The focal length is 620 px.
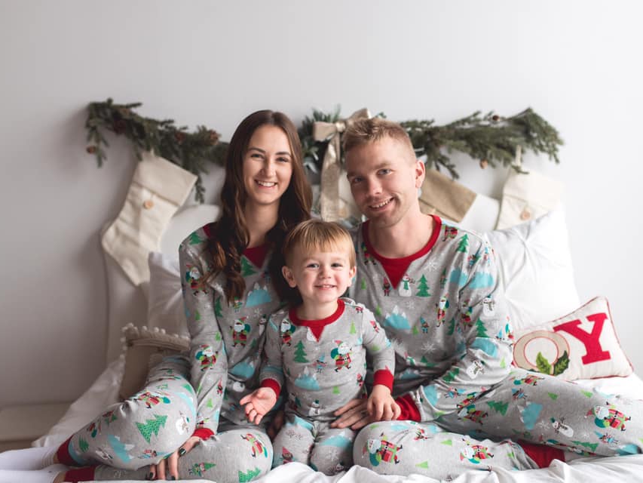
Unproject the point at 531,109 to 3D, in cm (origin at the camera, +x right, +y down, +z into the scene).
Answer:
(80, -50, 236)

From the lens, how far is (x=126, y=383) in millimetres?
1810

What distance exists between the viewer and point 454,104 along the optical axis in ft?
7.72

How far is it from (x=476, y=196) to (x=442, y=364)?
0.84m

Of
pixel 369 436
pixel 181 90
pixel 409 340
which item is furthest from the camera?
pixel 181 90

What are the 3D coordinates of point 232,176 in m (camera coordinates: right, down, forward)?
(-0.23, -0.17, 1.65)

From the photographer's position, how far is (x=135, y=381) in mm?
1806

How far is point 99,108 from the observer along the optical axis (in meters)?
2.19

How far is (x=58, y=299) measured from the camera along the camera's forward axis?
7.55 feet

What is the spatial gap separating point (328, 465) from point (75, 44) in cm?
166

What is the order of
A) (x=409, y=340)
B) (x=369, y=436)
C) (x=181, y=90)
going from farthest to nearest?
(x=181, y=90)
(x=409, y=340)
(x=369, y=436)

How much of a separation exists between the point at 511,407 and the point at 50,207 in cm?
170

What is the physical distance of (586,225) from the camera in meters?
2.47

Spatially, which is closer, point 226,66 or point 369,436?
point 369,436

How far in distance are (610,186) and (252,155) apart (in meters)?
1.57

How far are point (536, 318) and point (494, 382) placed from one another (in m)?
0.55

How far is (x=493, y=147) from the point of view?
7.52ft

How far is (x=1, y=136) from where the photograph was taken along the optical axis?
7.21 ft

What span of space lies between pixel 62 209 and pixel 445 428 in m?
1.53

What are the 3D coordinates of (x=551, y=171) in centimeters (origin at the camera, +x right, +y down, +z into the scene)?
(90, -27, 243)

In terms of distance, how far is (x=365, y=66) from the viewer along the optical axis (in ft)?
7.55

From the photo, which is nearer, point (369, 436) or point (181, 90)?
point (369, 436)

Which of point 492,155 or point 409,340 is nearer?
point 409,340
